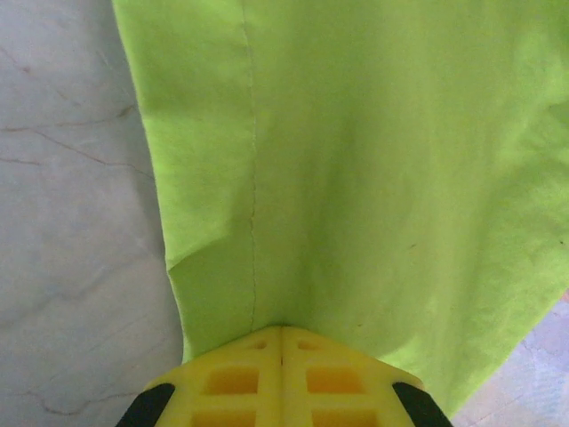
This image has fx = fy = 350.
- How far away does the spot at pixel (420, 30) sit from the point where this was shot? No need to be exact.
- 9 cm
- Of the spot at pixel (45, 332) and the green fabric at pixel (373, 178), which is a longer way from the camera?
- the green fabric at pixel (373, 178)
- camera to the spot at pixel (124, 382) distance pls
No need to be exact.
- 7 cm
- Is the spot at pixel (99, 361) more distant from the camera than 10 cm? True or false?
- false
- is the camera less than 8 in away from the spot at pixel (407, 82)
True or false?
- true
